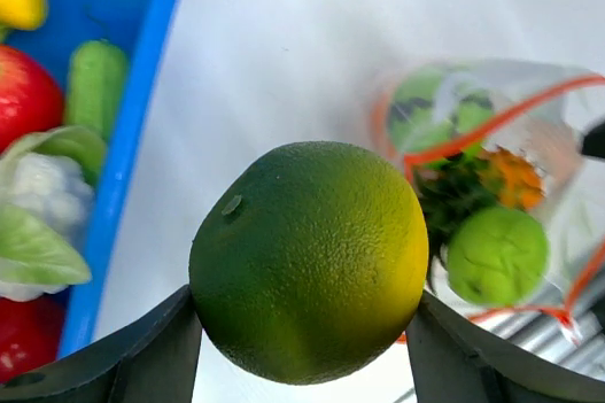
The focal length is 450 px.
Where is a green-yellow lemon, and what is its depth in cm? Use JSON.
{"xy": [310, 260], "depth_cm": 10.8}
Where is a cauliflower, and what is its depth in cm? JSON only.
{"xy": [25, 217], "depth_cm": 27.5}
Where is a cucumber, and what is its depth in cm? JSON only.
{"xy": [95, 82], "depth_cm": 35.2}
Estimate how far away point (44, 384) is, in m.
0.069
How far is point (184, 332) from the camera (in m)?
0.117
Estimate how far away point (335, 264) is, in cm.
10.8
